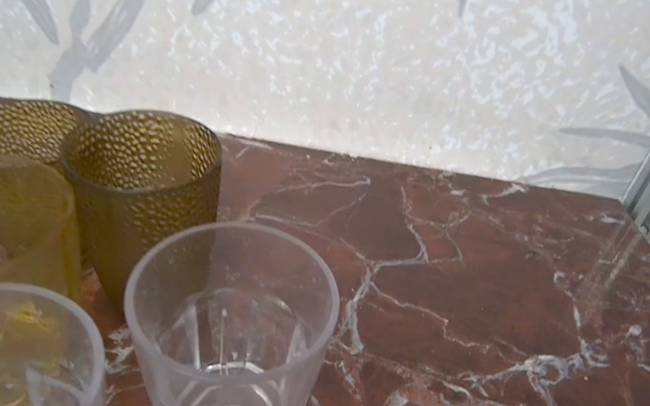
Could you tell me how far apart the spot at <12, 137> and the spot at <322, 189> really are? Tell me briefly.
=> Roughly 23 cm in a straight line.
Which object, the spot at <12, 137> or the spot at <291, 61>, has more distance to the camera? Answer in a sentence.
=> The spot at <291, 61> lies farther out.
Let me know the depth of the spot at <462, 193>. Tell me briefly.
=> Depth: 46 cm.
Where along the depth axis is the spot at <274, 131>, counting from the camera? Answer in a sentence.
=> It's roughly 52 cm from the lens.
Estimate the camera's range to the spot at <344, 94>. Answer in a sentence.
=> The camera is 50 cm from the spot at <344, 94>.
